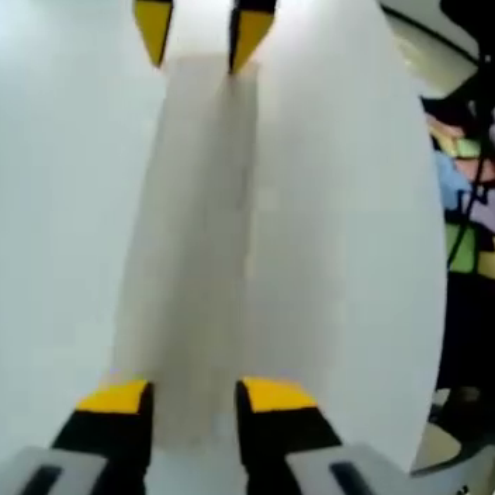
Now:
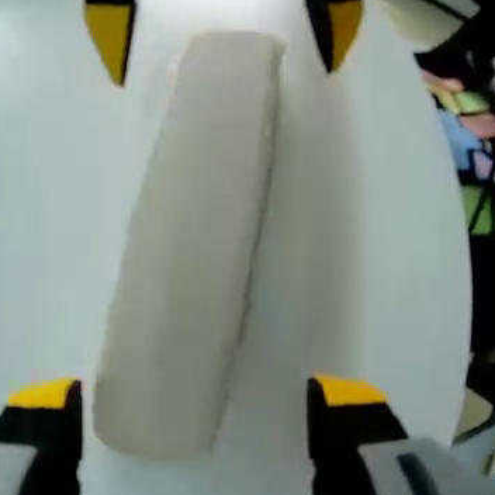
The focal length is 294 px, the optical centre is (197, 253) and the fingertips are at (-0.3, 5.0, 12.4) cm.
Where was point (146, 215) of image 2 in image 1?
[147, 214]
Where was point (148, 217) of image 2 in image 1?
[148, 216]
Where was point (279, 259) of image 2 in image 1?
[257, 264]
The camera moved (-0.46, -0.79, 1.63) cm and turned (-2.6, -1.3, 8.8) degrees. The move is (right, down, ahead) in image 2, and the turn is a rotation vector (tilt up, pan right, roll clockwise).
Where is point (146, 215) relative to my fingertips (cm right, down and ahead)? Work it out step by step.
In image 1: (147, 214)
Lens distortion: small
Corrected for the turn = (147, 214) rotated by (2.6, 1.3, -8.8) degrees = (147, 208)
Parallax in y = 208 - 215 = -7 px, too small to triangulate
Depth ≈ 13.3 cm
Right of the camera = (x - centre x) · depth / focal length = (146 - 197) · 13.3 / 294 = -2.3 cm
Down from the camera = (y - centre y) · depth / focal length = (215 - 253) · 13.3 / 294 = -1.7 cm
From the fingertips = (right, down, depth) - fingertips = (-2.3, -1.7, 13.3) - (-0.3, 5.0, 12.4) = (-2.0, -6.7, 0.9) cm
Would closing now pinch that exact spot? no
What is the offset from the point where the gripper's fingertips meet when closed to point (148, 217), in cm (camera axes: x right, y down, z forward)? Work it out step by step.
In image 1: (148, 216)
Lens distortion: small
Corrected for the turn = (148, 216) rotated by (2.6, 1.3, -8.8) degrees = (148, 210)
Parallax in y = 210 - 217 = -7 px, too small to triangulate
Depth ≈ 13.2 cm
Right of the camera = (x - centre x) · depth / focal length = (148 - 197) · 13.2 / 294 = -2.2 cm
Down from the camera = (y - centre y) · depth / focal length = (217 - 253) · 13.2 / 294 = -1.6 cm
From the fingertips = (right, down, depth) - fingertips = (-2.2, -1.6, 13.2) - (-0.3, 5.0, 12.4) = (-1.9, -6.6, 0.8) cm
Would closing now pinch that exact spot? no
